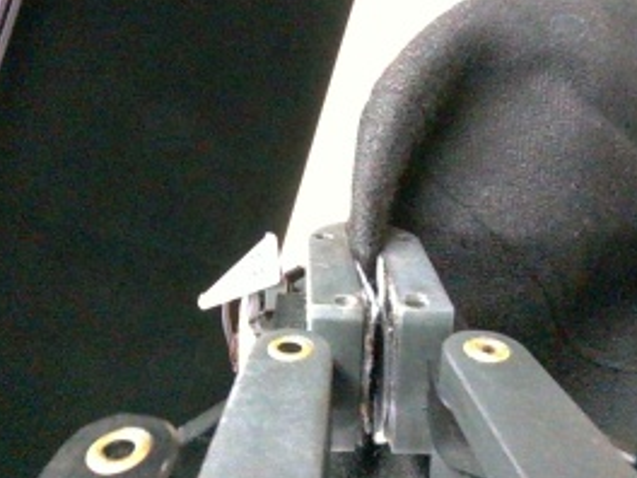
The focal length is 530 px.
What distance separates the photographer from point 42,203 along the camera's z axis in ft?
3.939

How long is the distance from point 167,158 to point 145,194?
0.109 metres

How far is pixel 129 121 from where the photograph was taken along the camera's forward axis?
50.32 inches

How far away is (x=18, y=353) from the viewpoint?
1231 mm

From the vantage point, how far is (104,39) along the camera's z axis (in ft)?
3.980

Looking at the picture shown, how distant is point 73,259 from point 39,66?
449mm

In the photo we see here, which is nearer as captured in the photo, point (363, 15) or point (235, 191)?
point (363, 15)

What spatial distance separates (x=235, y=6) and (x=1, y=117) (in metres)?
0.644

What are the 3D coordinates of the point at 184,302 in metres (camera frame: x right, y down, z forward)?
(-0.372, 0.177, 1.456)

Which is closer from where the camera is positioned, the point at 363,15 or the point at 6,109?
the point at 363,15

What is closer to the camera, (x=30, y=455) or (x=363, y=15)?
(x=363, y=15)

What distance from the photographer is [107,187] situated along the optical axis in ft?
4.195

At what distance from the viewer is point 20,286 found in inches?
47.51

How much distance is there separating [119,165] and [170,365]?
1.874 feet

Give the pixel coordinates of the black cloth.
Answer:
(575,148)

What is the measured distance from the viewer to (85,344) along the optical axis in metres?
1.318

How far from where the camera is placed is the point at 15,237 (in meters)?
1.180

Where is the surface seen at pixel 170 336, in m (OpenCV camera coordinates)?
(-0.411, 0.270, 1.450)
